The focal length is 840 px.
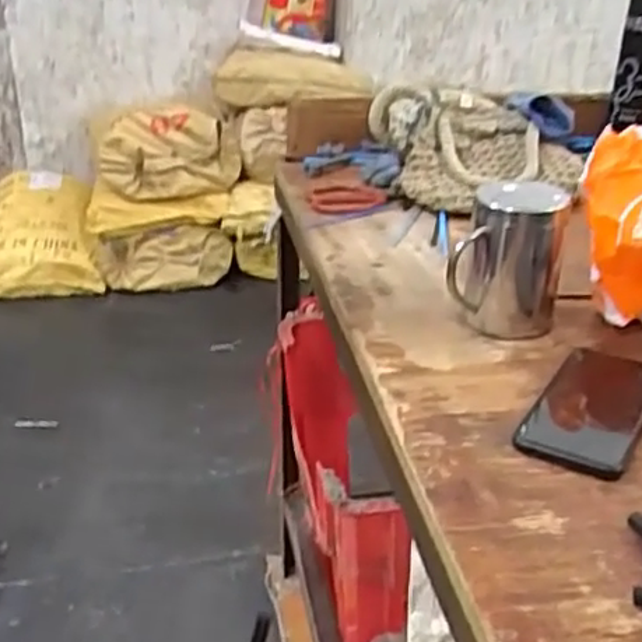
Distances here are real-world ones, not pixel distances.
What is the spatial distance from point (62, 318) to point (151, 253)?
1.019ft

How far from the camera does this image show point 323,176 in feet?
3.622

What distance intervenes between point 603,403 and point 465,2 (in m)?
2.134

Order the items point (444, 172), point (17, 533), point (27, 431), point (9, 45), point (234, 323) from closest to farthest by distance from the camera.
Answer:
1. point (444, 172)
2. point (17, 533)
3. point (27, 431)
4. point (234, 323)
5. point (9, 45)

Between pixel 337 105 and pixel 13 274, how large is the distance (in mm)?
1439

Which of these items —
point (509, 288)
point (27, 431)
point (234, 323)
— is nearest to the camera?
point (509, 288)

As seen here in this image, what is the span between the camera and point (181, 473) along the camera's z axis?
5.675ft

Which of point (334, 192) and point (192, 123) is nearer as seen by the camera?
point (334, 192)

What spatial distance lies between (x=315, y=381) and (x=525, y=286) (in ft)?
1.503

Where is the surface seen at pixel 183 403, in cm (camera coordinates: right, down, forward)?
(-32.0, 19.3, 195.2)

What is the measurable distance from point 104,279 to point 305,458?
4.469ft

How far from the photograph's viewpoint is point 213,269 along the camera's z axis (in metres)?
2.342

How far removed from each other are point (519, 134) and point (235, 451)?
0.938 metres

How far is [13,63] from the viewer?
2416 mm

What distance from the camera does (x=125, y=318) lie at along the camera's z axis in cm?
228.6

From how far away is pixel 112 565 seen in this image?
1.483 m

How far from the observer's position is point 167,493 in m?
1.691

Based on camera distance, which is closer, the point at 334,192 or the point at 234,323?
the point at 334,192

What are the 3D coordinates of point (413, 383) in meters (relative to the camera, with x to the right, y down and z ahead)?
(0.072, 0.049, 0.660)

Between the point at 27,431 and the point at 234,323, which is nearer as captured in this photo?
the point at 27,431

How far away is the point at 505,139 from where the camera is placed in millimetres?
1060

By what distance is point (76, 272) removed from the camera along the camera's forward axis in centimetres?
229.1

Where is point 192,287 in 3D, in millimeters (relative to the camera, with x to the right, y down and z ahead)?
(-361, -94, 2353)
